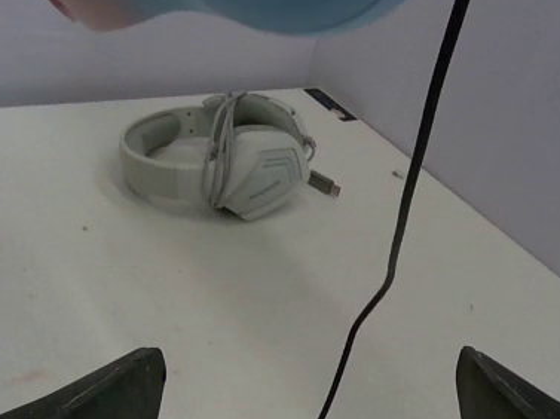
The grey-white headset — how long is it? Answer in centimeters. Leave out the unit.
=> 20.7
